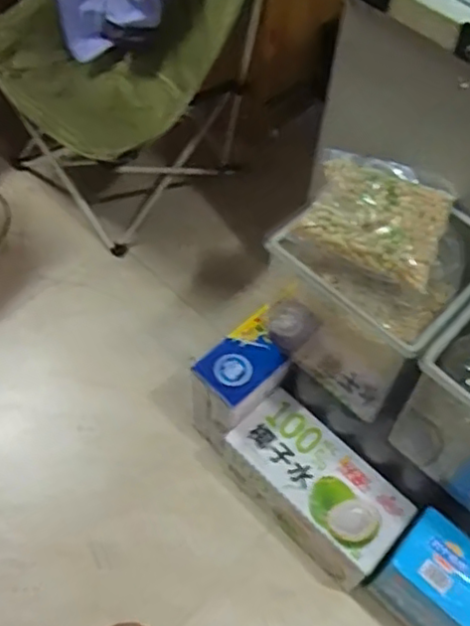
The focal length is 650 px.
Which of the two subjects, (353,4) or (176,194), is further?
(176,194)

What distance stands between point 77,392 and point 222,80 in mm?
883

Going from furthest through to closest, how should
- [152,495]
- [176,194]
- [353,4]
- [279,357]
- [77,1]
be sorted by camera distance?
[176,194] → [77,1] → [152,495] → [279,357] → [353,4]

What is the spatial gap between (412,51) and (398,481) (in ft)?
2.569

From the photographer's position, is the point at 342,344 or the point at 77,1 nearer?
the point at 342,344

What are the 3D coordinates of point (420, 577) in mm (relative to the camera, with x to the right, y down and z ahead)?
(322, 454, 1142)

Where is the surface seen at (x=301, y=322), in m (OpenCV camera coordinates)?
(0.136, 0.017, 1.313)

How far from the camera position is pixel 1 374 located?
5.512ft

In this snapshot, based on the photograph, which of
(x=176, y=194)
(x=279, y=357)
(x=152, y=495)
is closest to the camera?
(x=279, y=357)

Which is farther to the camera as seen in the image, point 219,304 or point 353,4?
point 219,304

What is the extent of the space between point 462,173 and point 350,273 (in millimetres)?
257

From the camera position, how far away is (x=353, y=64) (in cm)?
105.7

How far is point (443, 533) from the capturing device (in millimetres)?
1182

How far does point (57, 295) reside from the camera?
1784 mm

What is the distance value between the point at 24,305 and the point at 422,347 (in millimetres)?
1161

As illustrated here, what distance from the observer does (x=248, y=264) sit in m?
1.802

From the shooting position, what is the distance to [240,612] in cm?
136.1

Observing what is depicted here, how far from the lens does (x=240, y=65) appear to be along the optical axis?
1.661 m

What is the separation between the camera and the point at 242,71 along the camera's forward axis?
1.672 meters

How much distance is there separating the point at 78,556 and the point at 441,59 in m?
1.190

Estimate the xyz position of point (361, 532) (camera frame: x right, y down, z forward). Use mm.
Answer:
(238, 407, 1240)

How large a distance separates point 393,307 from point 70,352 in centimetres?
97.4

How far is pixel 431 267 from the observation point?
103.6cm
